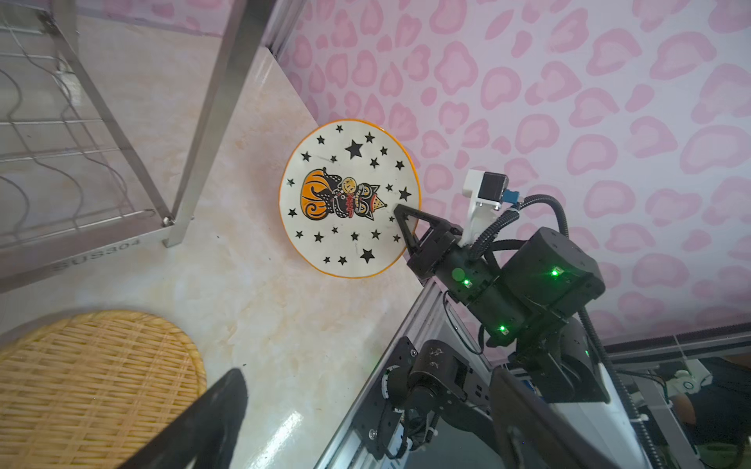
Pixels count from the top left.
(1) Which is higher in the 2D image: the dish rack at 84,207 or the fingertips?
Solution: The dish rack at 84,207
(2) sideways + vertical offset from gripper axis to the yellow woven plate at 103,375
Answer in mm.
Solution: Left 260 mm, down 145 mm
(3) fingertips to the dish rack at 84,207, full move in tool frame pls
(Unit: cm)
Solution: Left 33.0 cm, down 2.4 cm, forward 22.4 cm
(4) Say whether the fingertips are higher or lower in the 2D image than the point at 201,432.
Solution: Higher
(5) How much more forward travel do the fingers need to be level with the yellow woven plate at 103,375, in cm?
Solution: 10.9 cm
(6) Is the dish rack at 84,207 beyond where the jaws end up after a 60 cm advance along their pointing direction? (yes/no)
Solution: No
